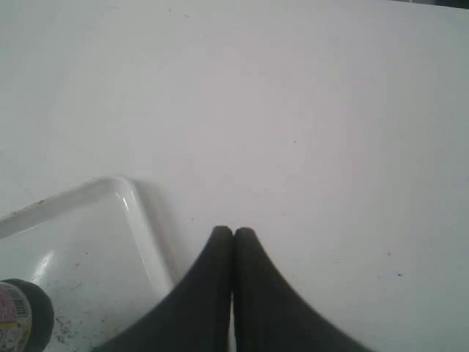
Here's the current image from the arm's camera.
the soy sauce bottle seen at 18,323 offset from fingertips: left: 13.3 centimetres, then down: 10.3 centimetres, then forward: 7.9 centimetres
end effector to the tray seen at 81,242 axial: 19.0 centimetres
L/R of the tray seen at 81,242 w.r.t. gripper: left
